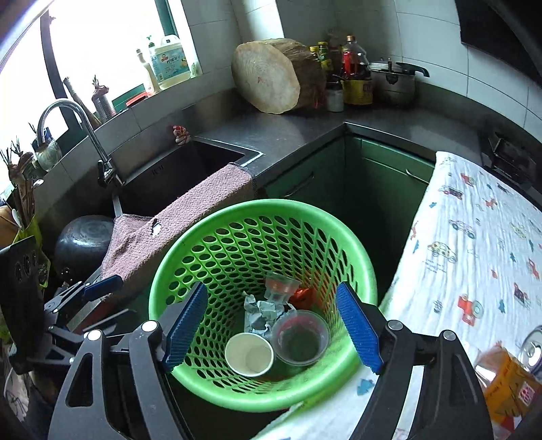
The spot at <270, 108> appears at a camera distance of 67.3 centimetres.
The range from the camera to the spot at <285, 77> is 50.7 centimetres.
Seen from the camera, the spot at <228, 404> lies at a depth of 13.3 centimetres.
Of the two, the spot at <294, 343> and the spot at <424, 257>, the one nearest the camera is the spot at <424, 257>.
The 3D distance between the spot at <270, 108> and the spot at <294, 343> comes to 73.4 centimetres.
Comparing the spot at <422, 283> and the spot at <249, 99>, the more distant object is the spot at <249, 99>.
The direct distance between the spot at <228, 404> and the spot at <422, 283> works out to 23.4 centimetres.
